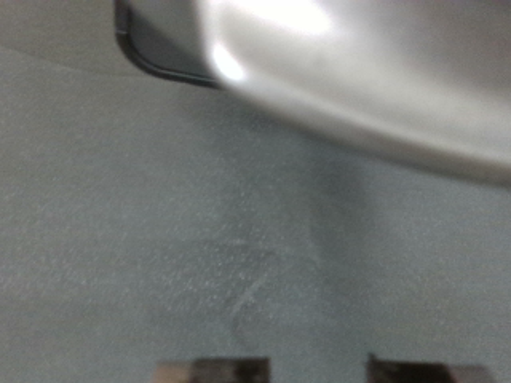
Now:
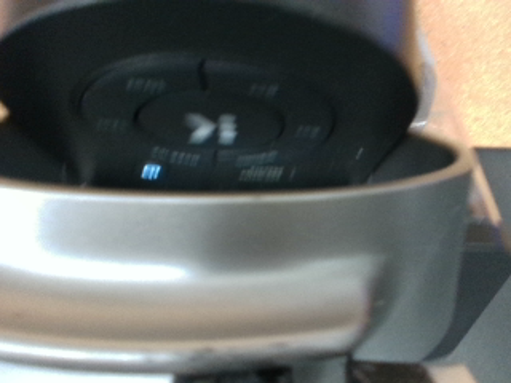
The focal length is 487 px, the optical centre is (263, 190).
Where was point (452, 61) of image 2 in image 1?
out of view
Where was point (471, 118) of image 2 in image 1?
out of view
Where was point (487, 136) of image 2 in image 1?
out of view
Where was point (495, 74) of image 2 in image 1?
out of view
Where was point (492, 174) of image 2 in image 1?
out of view
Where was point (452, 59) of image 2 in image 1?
out of view
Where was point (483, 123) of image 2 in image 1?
out of view
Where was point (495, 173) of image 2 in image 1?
out of view
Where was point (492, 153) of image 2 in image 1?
out of view
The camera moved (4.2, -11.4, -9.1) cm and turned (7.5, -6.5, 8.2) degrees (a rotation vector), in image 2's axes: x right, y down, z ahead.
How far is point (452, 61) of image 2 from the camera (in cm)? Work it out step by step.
In image 1: out of view, so can't triangulate
Depth: about 50.0 cm
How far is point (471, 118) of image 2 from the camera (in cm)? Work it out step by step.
In image 1: out of view, so can't triangulate
Depth: about 55.3 cm
